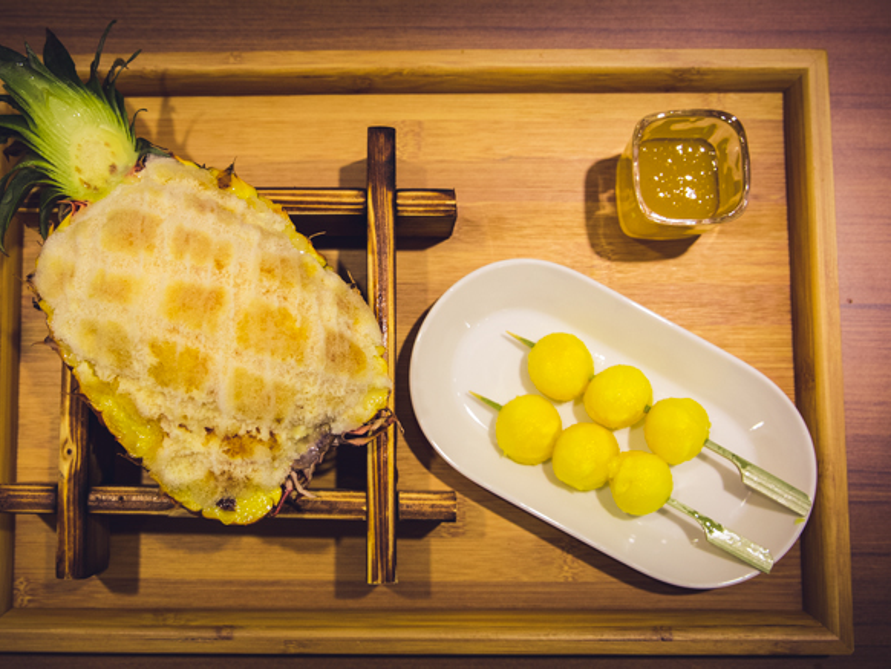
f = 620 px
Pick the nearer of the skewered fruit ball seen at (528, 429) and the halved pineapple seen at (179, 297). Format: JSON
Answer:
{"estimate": "halved pineapple"}
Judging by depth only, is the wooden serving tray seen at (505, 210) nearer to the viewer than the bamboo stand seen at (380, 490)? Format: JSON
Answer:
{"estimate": false}
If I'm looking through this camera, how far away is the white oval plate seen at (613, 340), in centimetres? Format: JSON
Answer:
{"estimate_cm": 29.1}
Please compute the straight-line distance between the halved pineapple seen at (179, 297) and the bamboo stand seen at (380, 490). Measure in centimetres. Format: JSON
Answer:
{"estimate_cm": 10.7}
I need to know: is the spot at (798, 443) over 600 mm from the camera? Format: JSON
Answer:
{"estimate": false}
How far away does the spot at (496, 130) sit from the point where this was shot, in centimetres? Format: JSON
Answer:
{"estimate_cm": 29.9}
